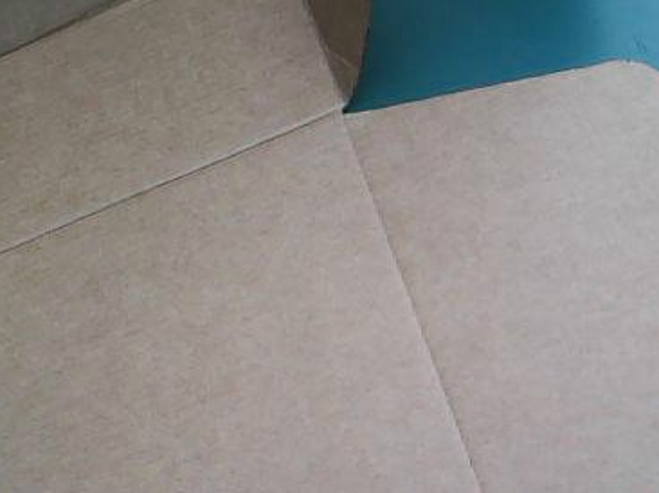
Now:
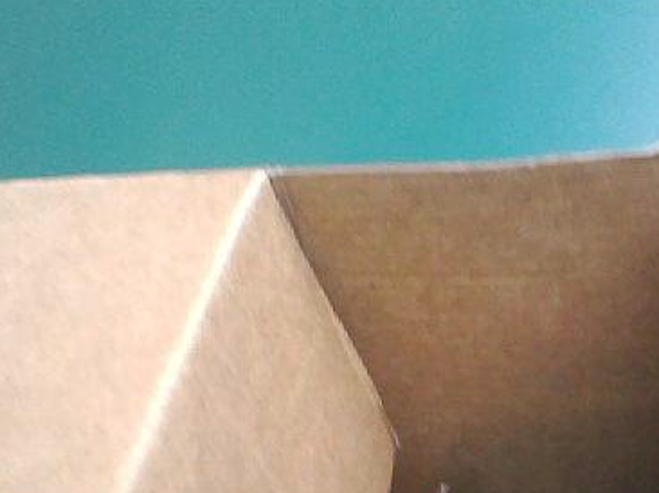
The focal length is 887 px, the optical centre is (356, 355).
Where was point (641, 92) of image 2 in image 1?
out of view
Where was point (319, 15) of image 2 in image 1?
out of view
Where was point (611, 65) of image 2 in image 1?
out of view
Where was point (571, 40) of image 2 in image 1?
out of view
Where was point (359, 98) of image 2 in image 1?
out of view
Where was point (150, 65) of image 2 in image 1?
out of view
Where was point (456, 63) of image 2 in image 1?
out of view
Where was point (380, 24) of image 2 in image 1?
out of view
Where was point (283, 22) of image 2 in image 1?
out of view
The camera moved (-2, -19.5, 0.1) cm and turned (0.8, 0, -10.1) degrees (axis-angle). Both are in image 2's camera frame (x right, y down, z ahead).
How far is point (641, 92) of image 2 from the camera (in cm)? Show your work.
Same point in image 1: out of view, so can't triangulate
Depth by eye ≈ 41.9 cm
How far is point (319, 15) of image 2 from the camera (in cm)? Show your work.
Same point in image 1: out of view, so can't triangulate
Depth by eye ≈ 48.5 cm
